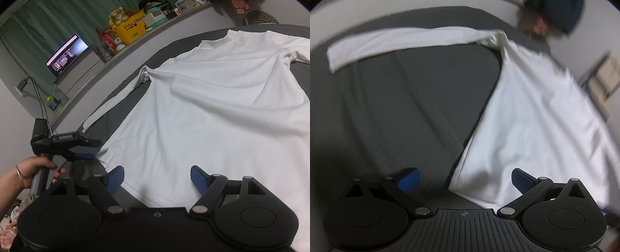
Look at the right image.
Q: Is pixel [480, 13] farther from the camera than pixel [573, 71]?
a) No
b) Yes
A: a)
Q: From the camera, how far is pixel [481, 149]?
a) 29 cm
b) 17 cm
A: b)
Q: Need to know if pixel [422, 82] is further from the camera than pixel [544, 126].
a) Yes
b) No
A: b)
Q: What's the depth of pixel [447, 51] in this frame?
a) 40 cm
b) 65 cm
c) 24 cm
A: c)
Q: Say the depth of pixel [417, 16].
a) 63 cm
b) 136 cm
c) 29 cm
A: c)
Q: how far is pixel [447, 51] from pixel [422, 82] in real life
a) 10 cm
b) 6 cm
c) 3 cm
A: a)
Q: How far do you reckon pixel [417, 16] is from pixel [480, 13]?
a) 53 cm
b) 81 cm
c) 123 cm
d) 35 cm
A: d)
